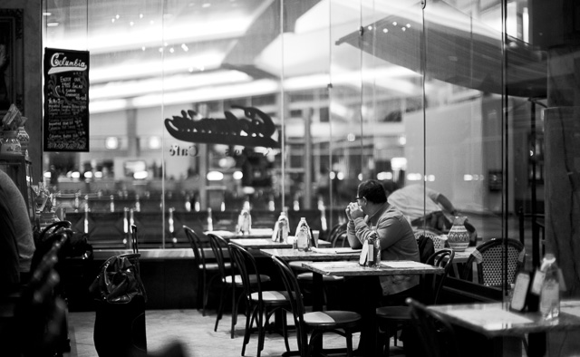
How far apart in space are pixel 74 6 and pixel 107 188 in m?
2.21

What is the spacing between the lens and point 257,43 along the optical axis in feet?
34.1

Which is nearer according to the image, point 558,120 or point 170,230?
point 558,120

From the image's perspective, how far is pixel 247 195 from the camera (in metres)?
11.3

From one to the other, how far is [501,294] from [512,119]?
2.17 meters

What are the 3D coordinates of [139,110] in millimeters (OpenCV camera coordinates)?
(-1879, -852, 10055)

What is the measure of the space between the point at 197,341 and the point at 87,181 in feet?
10.0

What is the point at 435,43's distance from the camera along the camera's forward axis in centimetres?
757

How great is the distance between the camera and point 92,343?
7414 millimetres

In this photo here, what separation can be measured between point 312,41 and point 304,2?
520 millimetres

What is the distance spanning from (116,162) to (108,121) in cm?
51

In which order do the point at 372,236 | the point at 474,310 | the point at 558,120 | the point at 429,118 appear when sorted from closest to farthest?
1. the point at 474,310
2. the point at 558,120
3. the point at 372,236
4. the point at 429,118

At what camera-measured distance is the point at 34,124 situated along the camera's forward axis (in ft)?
30.1

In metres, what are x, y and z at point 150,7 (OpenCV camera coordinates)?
(-1.71, -2.10, 9.93)

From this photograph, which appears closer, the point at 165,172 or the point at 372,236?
the point at 372,236

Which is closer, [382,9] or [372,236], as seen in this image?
[372,236]

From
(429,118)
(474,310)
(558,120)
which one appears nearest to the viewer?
(474,310)

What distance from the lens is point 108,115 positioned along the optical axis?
985cm

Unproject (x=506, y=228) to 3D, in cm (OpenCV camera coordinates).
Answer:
(122, 28, 455)

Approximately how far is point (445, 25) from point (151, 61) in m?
4.04

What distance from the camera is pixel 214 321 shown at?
8.84 metres

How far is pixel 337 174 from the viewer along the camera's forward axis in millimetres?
11070

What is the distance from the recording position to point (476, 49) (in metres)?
6.94
